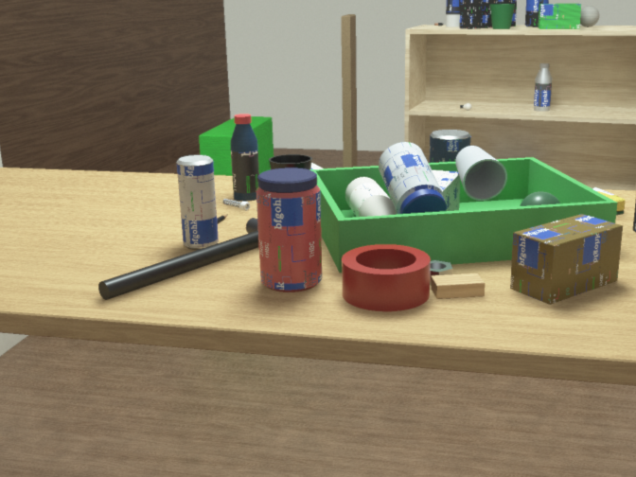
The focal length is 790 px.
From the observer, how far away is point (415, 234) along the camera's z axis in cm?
108.0

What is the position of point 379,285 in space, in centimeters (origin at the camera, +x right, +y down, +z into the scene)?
(7.3, 5.6, 94.5)

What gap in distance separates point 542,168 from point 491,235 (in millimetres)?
293

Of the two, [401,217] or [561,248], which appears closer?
[561,248]

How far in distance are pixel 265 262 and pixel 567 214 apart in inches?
16.97

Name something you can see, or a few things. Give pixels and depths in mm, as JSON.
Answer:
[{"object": "cup", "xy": [482, 174], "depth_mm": 1294}, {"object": "jar", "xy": [411, 180], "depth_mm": 1113}]

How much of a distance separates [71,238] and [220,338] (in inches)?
17.67

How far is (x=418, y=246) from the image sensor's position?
108.7 centimetres

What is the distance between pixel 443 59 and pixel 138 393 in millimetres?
1545

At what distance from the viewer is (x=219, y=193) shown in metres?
1.497

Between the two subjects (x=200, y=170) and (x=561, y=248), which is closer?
(x=561, y=248)

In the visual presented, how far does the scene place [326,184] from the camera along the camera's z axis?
4.402 feet

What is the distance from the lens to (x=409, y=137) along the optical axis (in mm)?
2710

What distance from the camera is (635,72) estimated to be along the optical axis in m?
2.603

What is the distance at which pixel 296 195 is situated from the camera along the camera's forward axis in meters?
0.978

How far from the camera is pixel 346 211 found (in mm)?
1353

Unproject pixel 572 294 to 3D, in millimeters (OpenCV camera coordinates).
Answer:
(316, 70, 980)

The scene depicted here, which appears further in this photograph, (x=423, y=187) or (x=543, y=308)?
(x=423, y=187)
